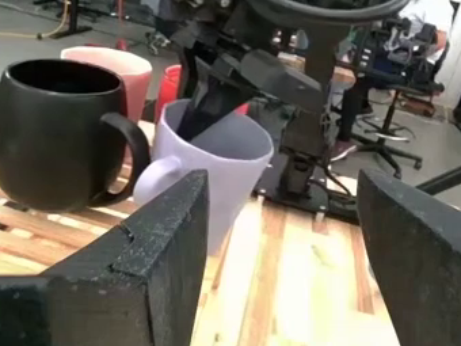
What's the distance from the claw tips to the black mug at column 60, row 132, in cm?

25.1 cm

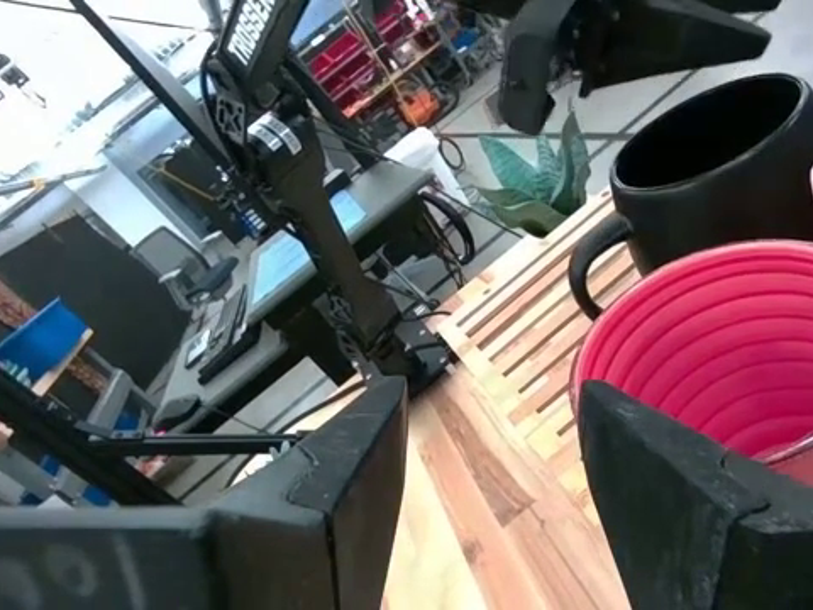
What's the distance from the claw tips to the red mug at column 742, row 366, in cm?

12.2 cm

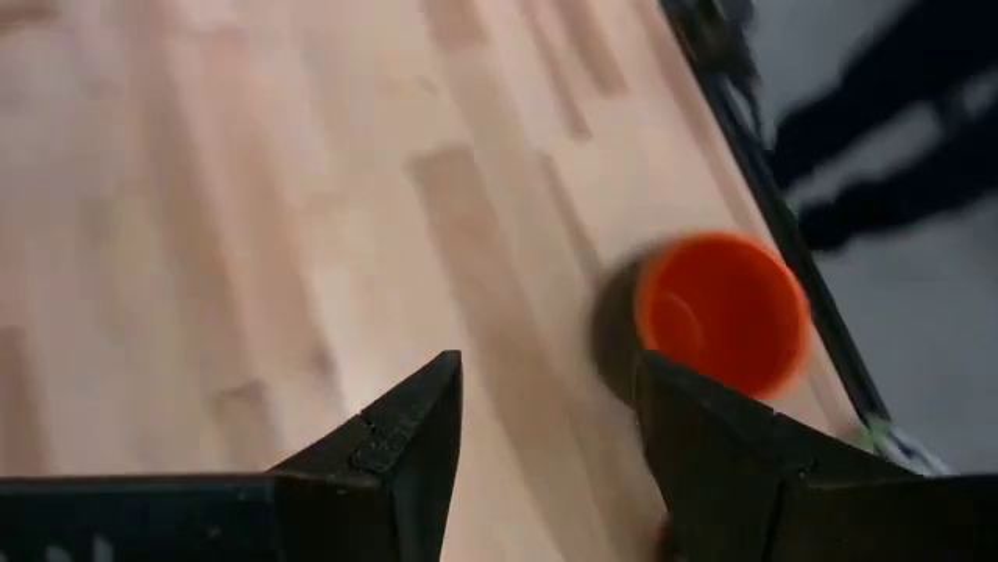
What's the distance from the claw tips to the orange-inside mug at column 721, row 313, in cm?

22.7 cm

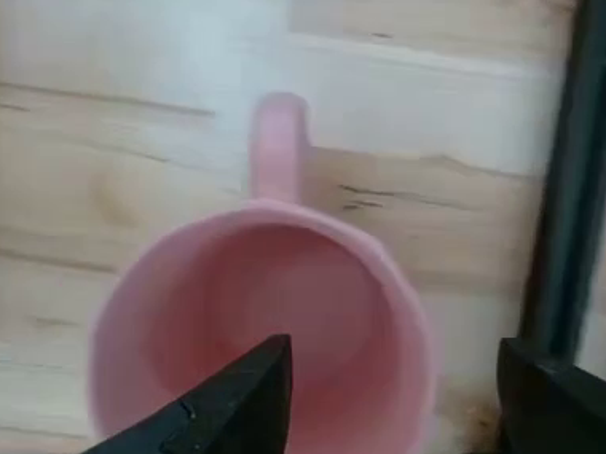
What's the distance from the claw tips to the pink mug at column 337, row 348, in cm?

12.1 cm

